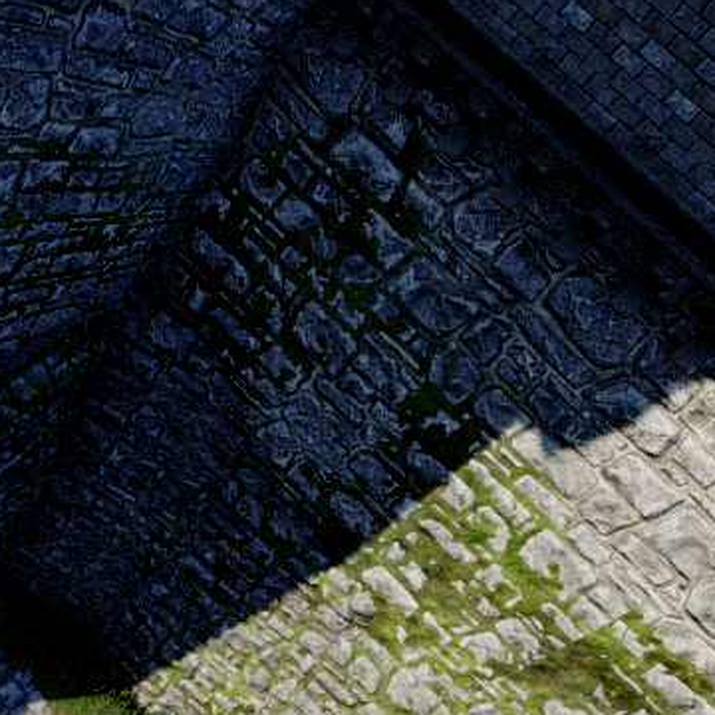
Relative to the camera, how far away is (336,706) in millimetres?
11616

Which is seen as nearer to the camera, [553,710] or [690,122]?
[690,122]

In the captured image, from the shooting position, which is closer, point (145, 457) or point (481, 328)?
point (481, 328)

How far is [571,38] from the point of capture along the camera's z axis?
7741 millimetres

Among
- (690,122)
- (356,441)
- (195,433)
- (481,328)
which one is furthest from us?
(195,433)

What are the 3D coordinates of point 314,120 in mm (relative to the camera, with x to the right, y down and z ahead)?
(-677, -3378, 9403)

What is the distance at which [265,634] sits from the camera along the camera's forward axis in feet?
38.5

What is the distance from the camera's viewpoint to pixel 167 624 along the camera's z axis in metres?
12.1

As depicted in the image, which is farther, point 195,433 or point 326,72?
point 195,433

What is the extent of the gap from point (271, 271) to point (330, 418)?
2.60 m

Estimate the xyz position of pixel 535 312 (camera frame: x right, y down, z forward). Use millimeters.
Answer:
(2348, -573, 9107)

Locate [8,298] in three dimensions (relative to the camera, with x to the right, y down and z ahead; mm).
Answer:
(-4615, -773, 7943)

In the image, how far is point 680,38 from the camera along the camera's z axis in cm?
744

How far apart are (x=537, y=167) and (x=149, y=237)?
5.73 m

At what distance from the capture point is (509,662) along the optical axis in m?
10.7

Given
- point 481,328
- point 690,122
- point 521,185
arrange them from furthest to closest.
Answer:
point 481,328, point 521,185, point 690,122

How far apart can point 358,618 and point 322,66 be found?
9083 mm

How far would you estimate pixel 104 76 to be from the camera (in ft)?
21.5

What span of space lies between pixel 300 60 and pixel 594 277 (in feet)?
16.4

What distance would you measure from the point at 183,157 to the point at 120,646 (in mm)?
9794

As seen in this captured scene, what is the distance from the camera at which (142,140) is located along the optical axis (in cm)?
789

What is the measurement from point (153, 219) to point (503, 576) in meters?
7.87

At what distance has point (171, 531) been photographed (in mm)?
11831
